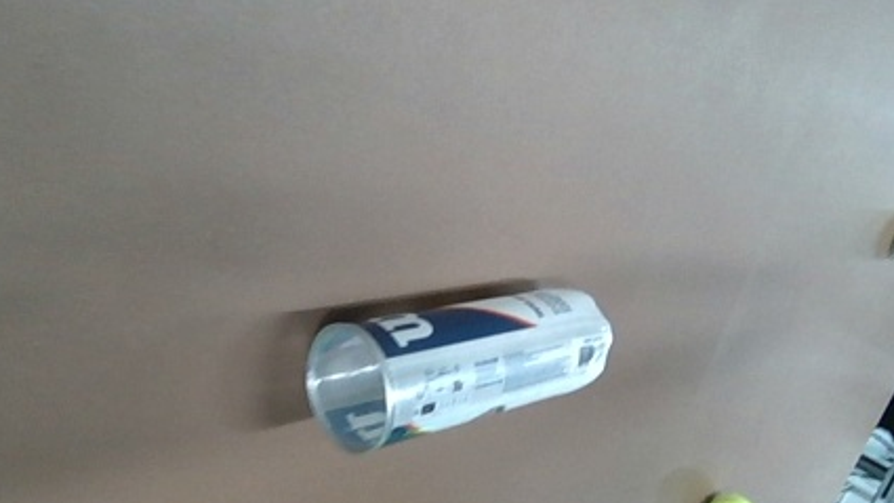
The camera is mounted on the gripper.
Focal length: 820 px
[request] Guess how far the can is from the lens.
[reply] roughly 17.2 in
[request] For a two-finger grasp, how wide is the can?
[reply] roughly 2.7 in
